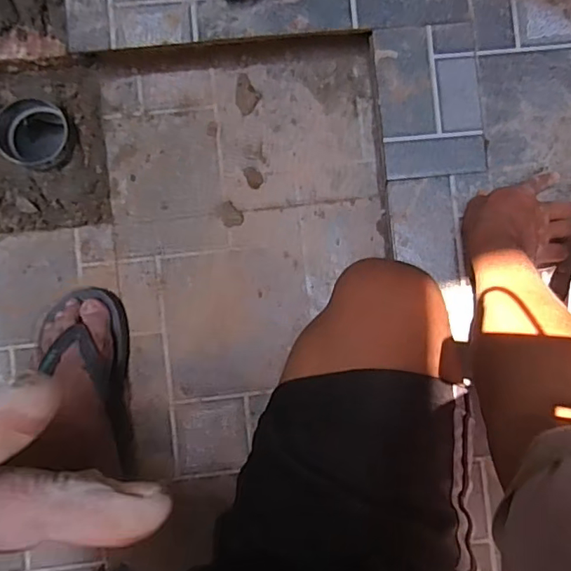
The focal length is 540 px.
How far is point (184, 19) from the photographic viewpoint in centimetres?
70.9

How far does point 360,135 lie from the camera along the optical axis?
0.746 meters

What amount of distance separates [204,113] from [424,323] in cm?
46.7

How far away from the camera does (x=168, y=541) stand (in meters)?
0.729

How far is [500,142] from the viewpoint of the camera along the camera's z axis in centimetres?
63.3

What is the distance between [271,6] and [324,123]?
0.158 m

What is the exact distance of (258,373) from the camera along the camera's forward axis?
29.99 inches

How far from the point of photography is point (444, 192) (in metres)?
0.644

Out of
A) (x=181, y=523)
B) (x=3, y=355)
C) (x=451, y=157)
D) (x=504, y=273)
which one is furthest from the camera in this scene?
(x=3, y=355)

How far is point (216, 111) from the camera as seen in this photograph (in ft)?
2.569

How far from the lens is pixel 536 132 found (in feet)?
2.055

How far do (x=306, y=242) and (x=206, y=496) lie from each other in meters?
0.362

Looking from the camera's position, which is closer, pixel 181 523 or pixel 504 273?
pixel 504 273

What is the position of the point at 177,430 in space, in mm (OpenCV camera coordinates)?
(-131, 194, 765)

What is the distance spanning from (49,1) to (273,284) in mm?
462

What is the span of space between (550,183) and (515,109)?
106 mm

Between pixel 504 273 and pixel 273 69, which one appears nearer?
pixel 504 273

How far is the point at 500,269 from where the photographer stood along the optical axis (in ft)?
1.503

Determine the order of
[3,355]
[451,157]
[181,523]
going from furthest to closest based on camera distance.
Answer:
1. [3,355]
2. [181,523]
3. [451,157]

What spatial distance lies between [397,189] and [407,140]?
0.063m

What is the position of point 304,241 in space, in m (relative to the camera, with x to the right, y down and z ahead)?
(0.037, -0.061, 0.753)

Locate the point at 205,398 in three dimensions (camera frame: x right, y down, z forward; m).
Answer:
(-0.096, 0.154, 0.769)
